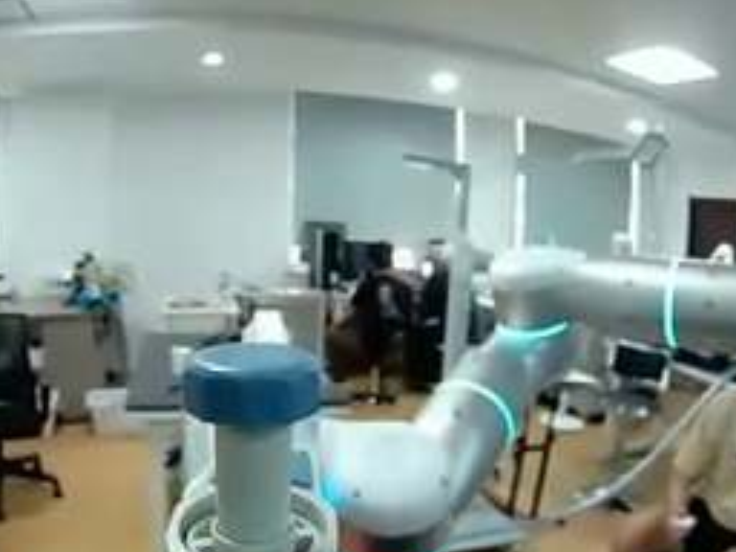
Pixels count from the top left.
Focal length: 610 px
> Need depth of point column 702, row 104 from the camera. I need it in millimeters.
roughly 4716 mm
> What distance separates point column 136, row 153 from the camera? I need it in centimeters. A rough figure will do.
roughly 489 cm
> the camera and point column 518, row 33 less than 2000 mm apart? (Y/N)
N
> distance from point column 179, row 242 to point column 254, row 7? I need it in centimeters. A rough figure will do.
roughly 233 cm
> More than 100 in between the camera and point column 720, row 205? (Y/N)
Y
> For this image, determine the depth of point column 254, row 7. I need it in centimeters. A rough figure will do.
roughly 344 cm
